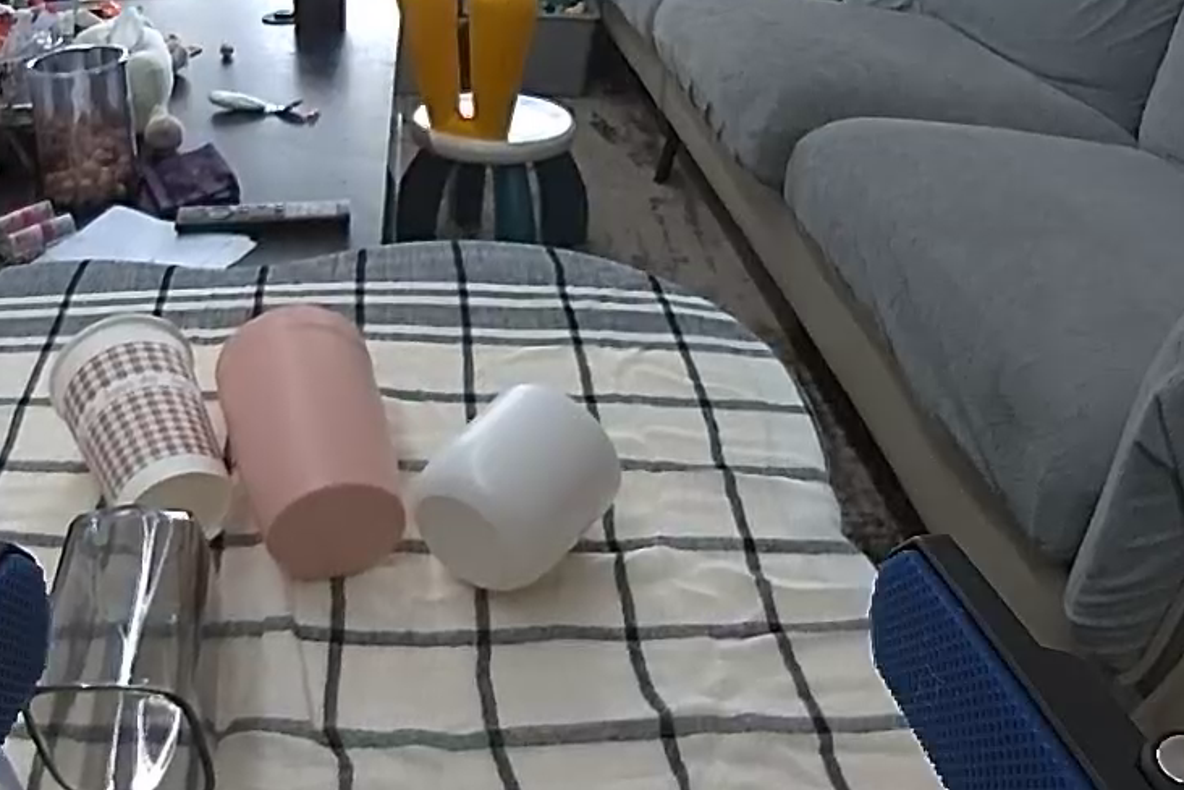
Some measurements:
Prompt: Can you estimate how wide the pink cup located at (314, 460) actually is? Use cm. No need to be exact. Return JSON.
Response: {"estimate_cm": 7}

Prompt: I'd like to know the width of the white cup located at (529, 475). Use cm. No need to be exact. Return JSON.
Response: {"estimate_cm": 8}

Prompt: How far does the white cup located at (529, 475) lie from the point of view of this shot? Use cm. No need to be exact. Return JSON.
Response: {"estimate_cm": 38}

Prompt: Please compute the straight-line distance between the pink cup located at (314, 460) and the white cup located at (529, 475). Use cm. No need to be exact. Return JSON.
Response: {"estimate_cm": 8}

